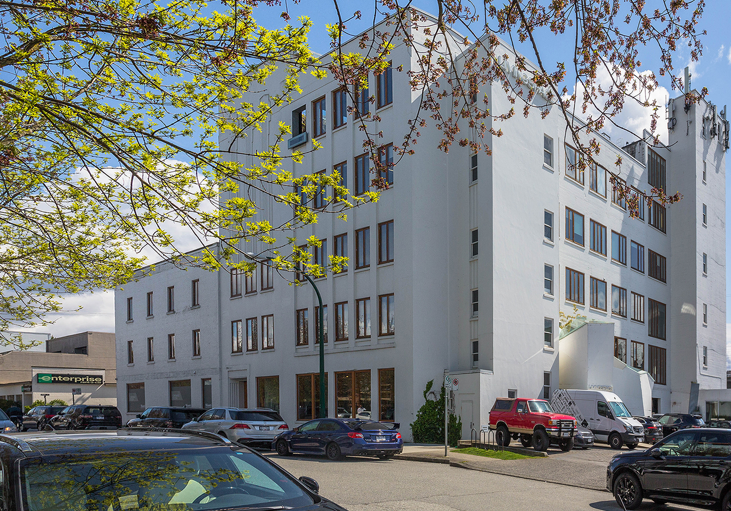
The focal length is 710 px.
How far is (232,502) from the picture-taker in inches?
167

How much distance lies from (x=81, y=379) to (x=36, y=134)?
2498 inches

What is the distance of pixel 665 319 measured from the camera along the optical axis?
4704 cm

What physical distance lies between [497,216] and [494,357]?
5909mm

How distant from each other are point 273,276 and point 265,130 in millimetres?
7772

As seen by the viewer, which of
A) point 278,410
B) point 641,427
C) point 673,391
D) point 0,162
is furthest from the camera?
point 673,391

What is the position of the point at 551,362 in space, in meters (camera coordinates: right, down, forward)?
(8.57, 4.94, 32.99)

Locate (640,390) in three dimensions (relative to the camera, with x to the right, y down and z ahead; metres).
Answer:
(13.63, 6.69, 35.36)

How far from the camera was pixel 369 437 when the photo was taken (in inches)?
811

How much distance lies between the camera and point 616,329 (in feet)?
131

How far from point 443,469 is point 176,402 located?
2889 cm

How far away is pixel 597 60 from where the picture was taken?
23.1 ft

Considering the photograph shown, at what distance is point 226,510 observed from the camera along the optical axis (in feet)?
13.3

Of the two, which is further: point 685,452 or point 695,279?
point 695,279

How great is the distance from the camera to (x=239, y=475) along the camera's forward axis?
4.58 m

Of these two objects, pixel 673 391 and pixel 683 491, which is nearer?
pixel 683 491

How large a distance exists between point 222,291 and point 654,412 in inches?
1071

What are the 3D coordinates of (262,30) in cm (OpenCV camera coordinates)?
(-136, -294, 937)

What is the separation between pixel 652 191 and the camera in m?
6.81

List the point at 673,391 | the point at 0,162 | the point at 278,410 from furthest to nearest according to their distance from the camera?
the point at 673,391 → the point at 278,410 → the point at 0,162

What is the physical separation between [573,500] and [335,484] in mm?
4609

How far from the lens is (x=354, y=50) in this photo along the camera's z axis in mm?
31467

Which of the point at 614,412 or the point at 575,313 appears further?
the point at 575,313
